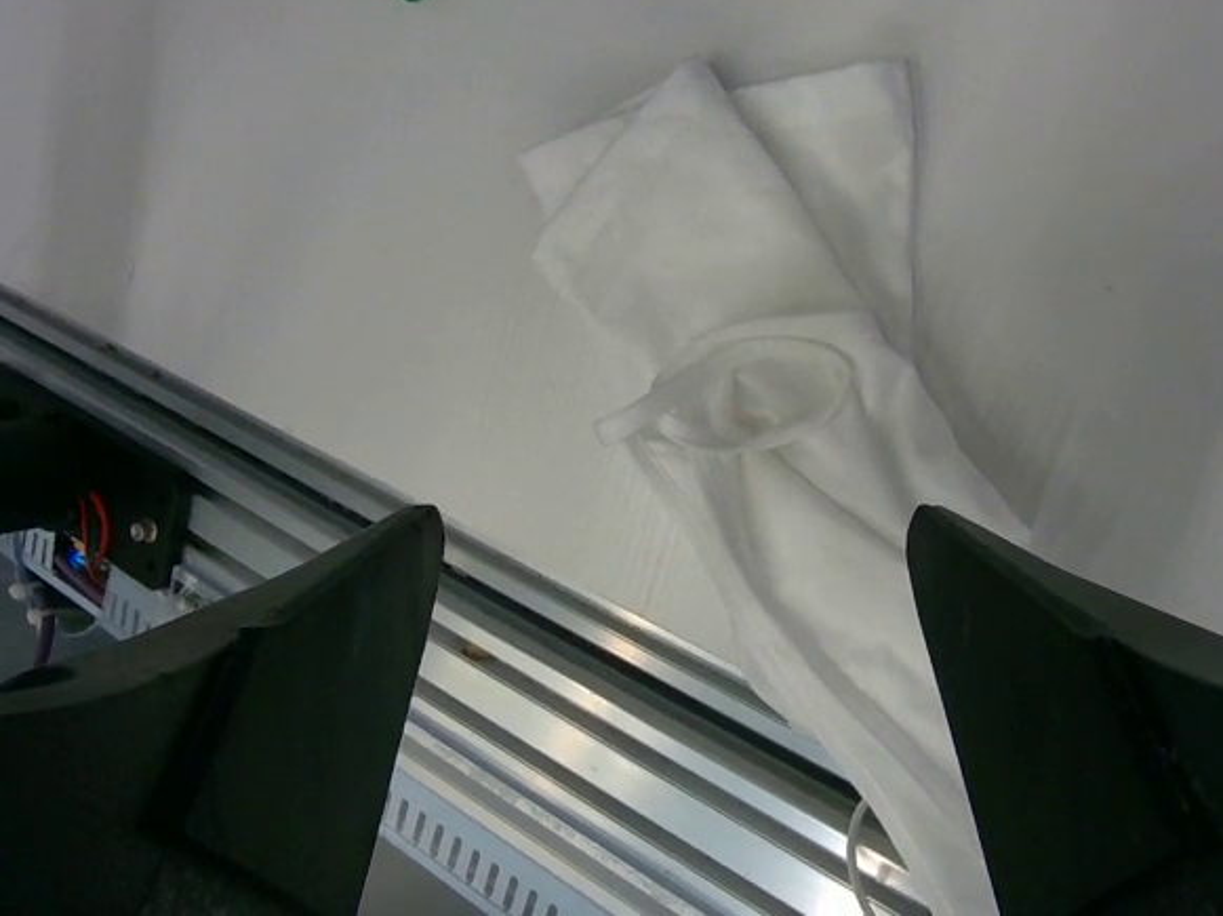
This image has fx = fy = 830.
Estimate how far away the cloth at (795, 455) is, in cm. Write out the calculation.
Actual span ≈ 27.0 cm
Endpoints: (693, 64), (899, 850)
Span in the image = √((899 - 693)² + (850 - 64)²) = 813 px
Depth = focal length · actual span / span in the image = 830 · 27.0 / 813 = 27.6 cm
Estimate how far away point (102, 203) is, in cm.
45.4
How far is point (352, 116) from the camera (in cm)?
37.1
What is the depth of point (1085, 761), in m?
0.086
